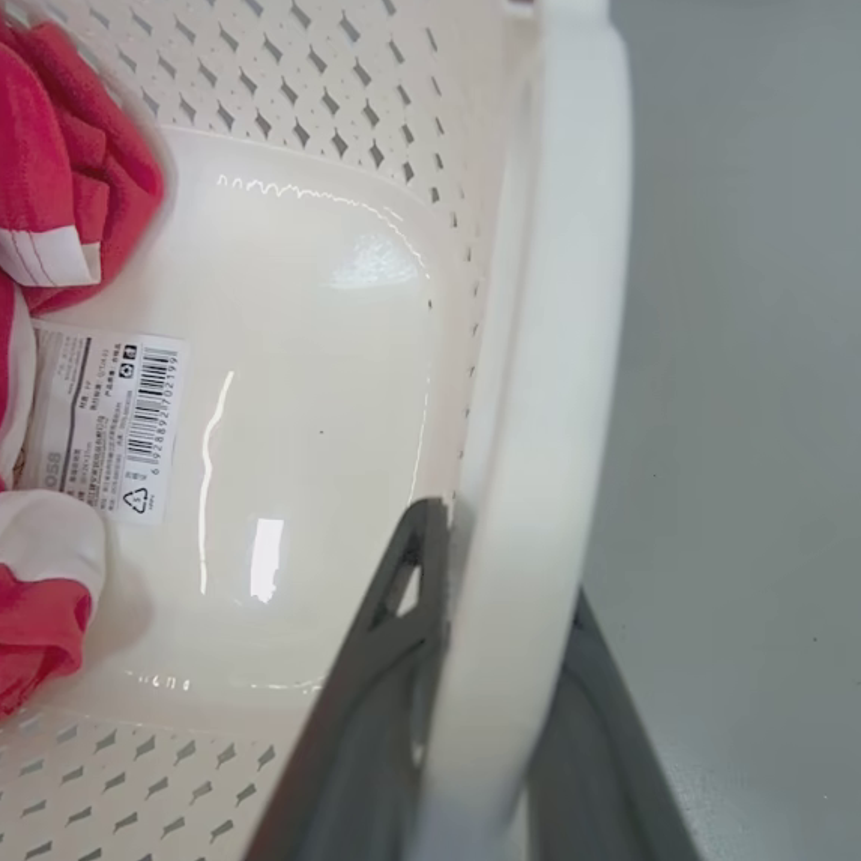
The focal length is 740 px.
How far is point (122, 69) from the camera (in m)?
0.19
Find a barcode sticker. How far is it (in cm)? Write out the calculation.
Position in the image: (96, 456)
Edge pixels: (89, 504), (112, 334)
Size in pixels = sqrt((112 - 89)^2 + (504 - 334)^2) = 172 px
True size: about 5.0 cm
Distance from the camera = focal length * true size / size in pixels = 740 * 5.0 / 172 = 21.5 cm
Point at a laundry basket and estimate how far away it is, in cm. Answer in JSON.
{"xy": [364, 69], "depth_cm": 16.4}
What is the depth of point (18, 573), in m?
0.18
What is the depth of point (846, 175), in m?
0.22
